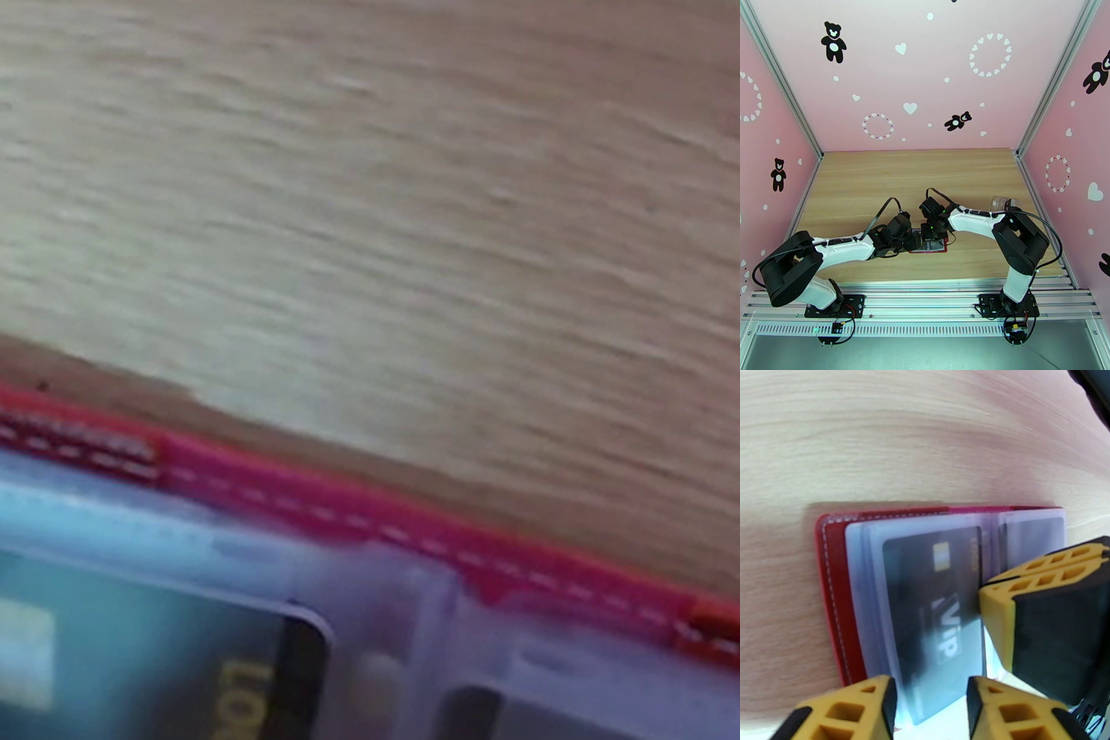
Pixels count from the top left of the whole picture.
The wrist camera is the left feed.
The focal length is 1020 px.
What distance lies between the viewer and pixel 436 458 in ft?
0.251

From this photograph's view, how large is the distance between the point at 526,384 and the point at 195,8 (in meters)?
0.037

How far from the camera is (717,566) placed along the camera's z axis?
0.074 metres

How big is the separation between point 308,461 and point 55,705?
0.104ft

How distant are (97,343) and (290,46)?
0.094 feet

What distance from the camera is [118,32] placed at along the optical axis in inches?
2.85

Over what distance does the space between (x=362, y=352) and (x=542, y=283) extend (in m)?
0.014

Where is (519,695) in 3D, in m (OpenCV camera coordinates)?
(0.012, 0.025, 0.075)

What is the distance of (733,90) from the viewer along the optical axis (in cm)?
6.5

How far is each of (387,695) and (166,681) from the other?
0.060 ft

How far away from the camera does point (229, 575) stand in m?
0.077

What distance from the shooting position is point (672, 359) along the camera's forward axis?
0.071 meters

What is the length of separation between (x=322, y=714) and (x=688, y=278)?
0.045m

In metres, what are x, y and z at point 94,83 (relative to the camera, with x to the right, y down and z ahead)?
(-0.021, -0.022, 0.074)

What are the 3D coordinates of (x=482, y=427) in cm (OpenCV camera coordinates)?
(0.8, 0.4, 7.5)

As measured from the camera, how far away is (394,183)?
72 millimetres

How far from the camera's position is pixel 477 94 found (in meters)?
0.069

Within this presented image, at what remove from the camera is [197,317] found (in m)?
0.077
